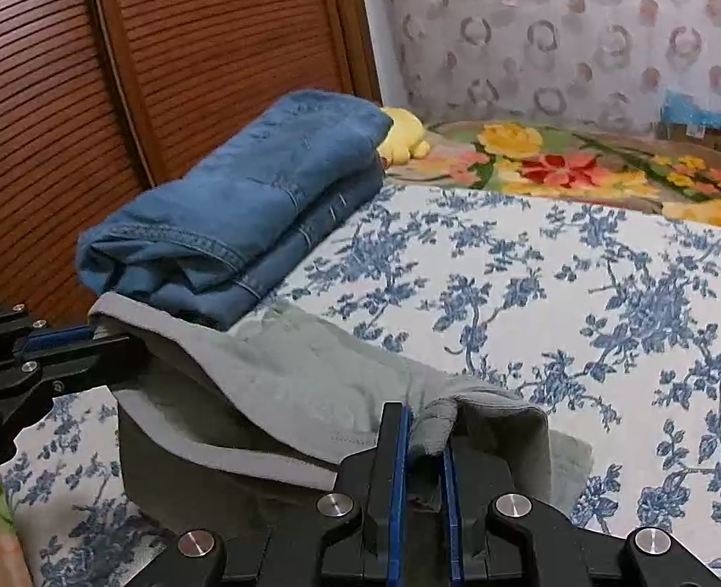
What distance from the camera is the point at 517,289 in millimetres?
334

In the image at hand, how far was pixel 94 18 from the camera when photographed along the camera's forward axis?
24.24 inches

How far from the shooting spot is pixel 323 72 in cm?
113.8

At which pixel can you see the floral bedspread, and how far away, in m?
(719, 332), 0.246 m

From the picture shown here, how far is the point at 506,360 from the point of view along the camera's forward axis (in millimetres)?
282

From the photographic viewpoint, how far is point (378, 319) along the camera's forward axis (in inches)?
13.17

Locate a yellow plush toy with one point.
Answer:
(404, 134)

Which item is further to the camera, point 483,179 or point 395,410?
point 483,179

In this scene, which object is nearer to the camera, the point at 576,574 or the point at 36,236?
the point at 576,574

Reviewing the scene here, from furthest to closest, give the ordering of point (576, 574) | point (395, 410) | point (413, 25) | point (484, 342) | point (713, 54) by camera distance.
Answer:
point (413, 25) → point (713, 54) → point (484, 342) → point (395, 410) → point (576, 574)

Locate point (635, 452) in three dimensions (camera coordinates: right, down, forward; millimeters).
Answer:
(145, 85, 204)

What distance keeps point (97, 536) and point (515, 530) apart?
0.271 metres

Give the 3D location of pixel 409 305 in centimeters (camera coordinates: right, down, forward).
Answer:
(3.6, 0.9, 34.1)

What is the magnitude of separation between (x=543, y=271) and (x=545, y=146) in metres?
1.006

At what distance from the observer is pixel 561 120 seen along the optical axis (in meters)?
1.797

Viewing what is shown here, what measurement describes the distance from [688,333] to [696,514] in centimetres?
13.7

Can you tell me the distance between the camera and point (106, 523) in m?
0.231

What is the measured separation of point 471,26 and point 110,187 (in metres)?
1.696

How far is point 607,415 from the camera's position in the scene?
0.228m
